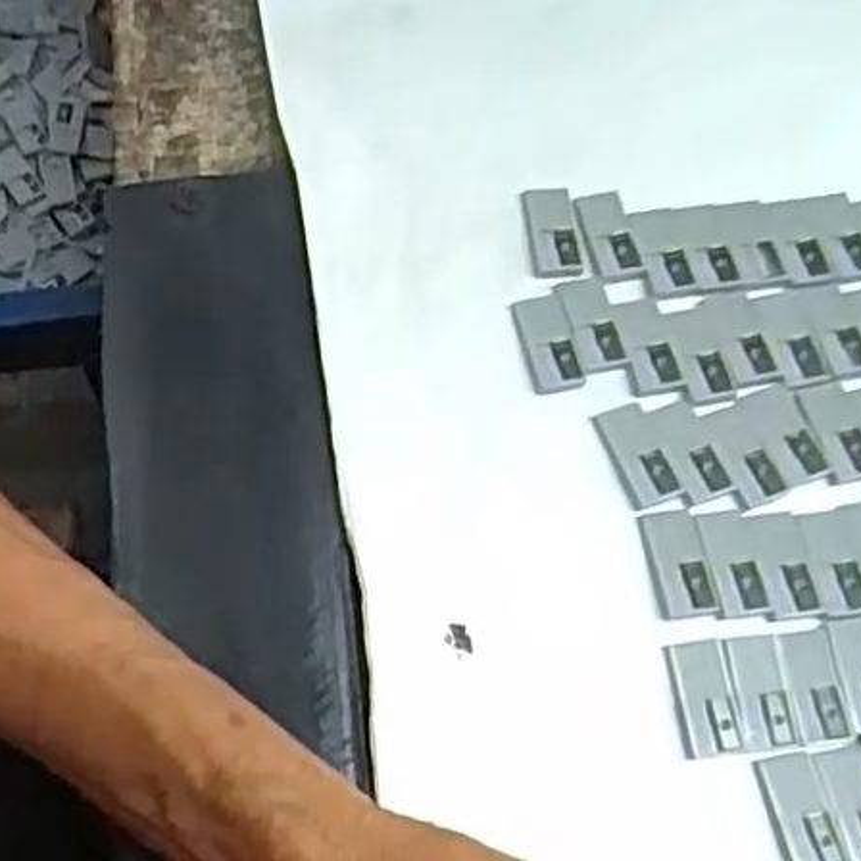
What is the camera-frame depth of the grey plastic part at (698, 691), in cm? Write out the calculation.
Edges: (690, 642), (714, 756)
True size across the view: about 2.9 cm
Size in pixels = sqrt((714 - 690)^2 + (756 - 642)^2) = 116 px
Focal length: about 1090 px
Distance from the camera = focal length * true size / size in pixels = 1090 * 2.9 / 116 = 27.2 cm
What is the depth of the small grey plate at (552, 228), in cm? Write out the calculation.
Edges: (545, 189), (560, 276)
True size across the view: about 2.5 cm
Size in pixels = sqrt((560 - 545)^2 + (276 - 189)^2) = 88 px
Distance from the camera = focal length * true size / size in pixels = 1090 * 2.5 / 88 = 31.0 cm
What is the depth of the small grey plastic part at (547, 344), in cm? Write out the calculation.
Edges: (533, 297), (561, 391)
True size across the view: about 2.7 cm
Size in pixels = sqrt((561 - 533)^2 + (391 - 297)^2) = 98 px
Distance from the camera = focal length * true size / size in pixels = 1090 * 2.7 / 98 = 30.0 cm
